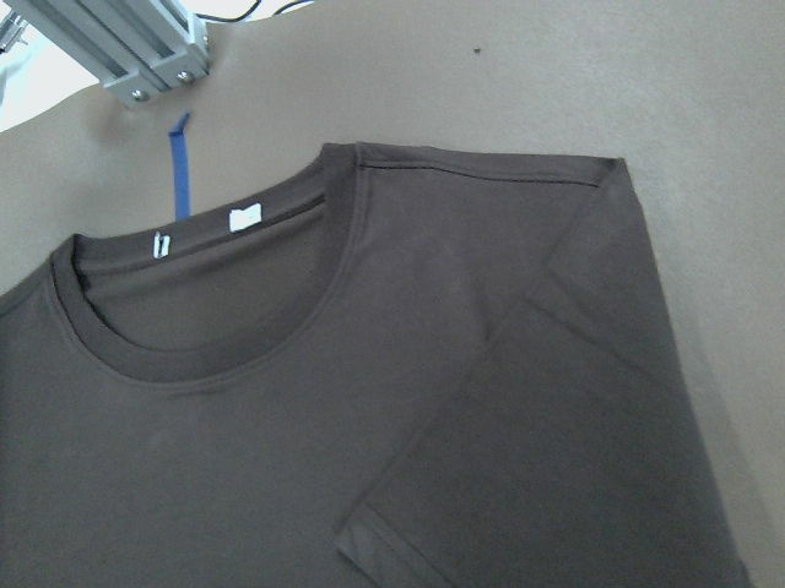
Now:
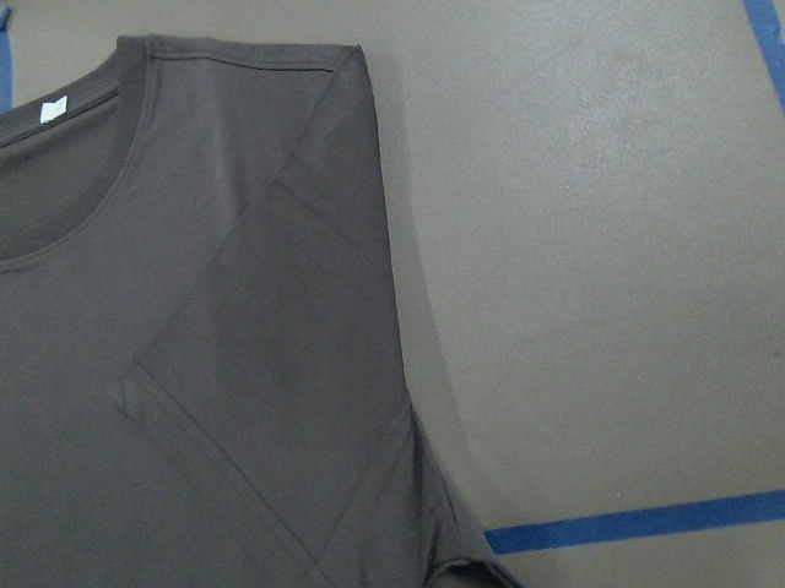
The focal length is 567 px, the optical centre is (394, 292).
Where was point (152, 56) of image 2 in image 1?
[362, 165]
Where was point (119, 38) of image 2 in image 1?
[324, 146]
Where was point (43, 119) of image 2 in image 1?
[233, 227]
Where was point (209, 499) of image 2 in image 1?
out of view
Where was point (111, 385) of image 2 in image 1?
[333, 533]
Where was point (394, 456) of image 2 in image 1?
out of view
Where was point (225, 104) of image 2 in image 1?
[453, 216]
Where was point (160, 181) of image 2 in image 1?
[380, 297]
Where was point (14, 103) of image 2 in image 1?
[193, 209]
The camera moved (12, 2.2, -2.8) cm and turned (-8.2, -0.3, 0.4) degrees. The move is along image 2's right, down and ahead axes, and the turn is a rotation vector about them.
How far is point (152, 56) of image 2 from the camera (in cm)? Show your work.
Match in image 1: (362, 165)
Lens distortion: small
Corrected for the turn = (362, 165) rotated by (8.2, 0.3, -0.4) degrees = (362, 77)
Disparity in x = 362 - 152 = 210 px
Pixels from centre = 362 - 394 = -32 px
Depth = (focal length * move right - pixels from centre * move ahead) / disparity = (567 * 12 - (-32) * (-2.8)) / 210 = (6804 - 89.6) / 210 = 6714.4 / 210 = 32.0 cm
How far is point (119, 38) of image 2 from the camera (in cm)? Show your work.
Match in image 1: (324, 146)
Lens distortion: small
Corrected for the turn = (324, 146) rotated by (8.2, 0.3, -0.4) degrees = (322, 56)
Disparity in x = 322 - 119 = 203 px
Pixels from centre = 322 - 394 = -72 px
Depth = (focal length * move right - pixels from centre * move ahead) / disparity = (567 * 12 - (-72) * (-2.8)) / 203 = (6804 - 201.6) / 203 = 6602.4 / 203 = 32.5 cm
